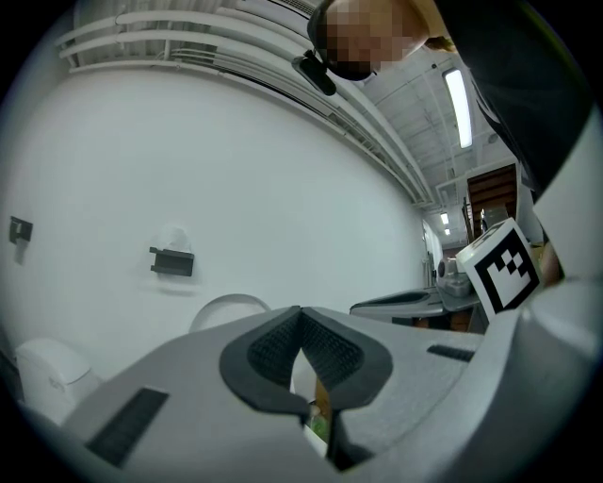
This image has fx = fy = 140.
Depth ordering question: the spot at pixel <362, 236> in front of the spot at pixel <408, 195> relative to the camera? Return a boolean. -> True
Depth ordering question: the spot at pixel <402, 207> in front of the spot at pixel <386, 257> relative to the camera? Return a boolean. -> False
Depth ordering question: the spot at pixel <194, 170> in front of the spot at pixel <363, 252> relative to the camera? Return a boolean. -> True
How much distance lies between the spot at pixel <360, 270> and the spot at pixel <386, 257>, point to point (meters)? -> 0.62 meters
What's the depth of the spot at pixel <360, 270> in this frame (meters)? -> 1.22 meters
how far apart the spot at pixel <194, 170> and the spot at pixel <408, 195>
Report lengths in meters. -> 3.69 meters
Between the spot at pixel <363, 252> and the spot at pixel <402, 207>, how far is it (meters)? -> 1.77 meters
